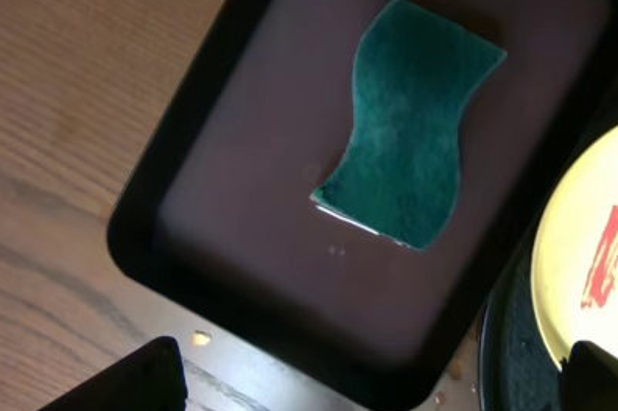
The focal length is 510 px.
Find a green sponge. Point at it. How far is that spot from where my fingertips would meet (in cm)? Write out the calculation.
Where the fingertips would meet: at (368, 366), depth ≈ 9.5 cm
Green sponge: at (424, 63), depth ≈ 25.8 cm
Ahead = object depth - fingertip depth = 25.8 - 9.5 = 16.3 cm
Right of the fingertips ≈ 2.7 cm
Down from the fingertips ≈ -9.8 cm
Distance = sqrt(ahead^2 + right^2 + down^2) = sqrt(16.3^2 + 2.7^2 + (-9.8)^2) = 19.2 cm
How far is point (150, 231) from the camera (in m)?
0.285
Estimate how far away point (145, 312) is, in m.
0.297
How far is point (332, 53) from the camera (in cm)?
28.4
